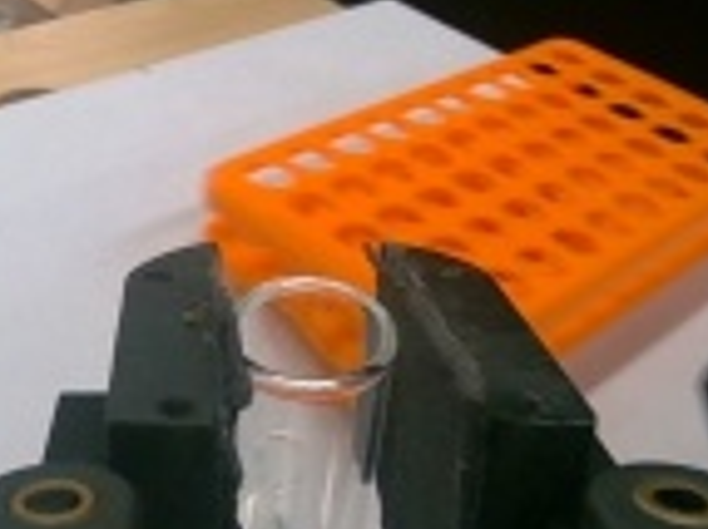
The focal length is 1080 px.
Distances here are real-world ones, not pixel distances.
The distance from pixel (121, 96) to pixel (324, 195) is 17 cm.
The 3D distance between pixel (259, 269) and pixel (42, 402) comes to 9 cm.
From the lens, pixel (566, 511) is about 8 cm away.
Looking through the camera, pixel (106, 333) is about 37 cm away.
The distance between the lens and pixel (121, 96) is 51 cm.
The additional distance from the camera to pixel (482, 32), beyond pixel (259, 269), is 106 cm.
